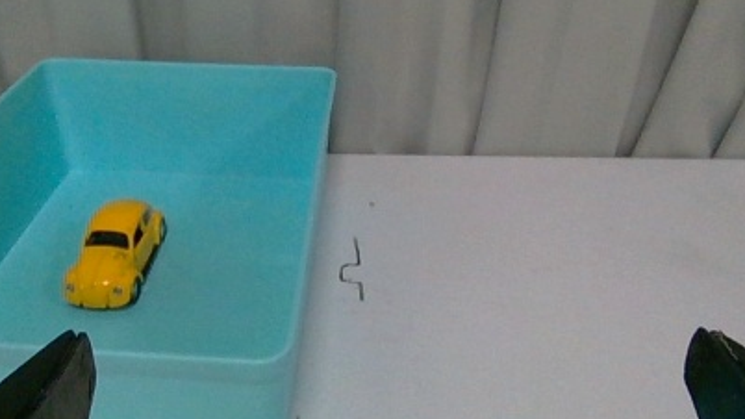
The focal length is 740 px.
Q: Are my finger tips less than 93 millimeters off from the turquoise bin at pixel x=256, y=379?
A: No.
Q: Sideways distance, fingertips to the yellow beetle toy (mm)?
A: 133 millimeters left.
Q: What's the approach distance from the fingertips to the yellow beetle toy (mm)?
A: ~308 millimeters.
